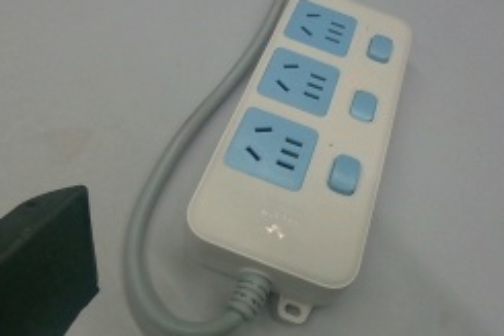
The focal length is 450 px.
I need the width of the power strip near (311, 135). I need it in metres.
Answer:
0.069
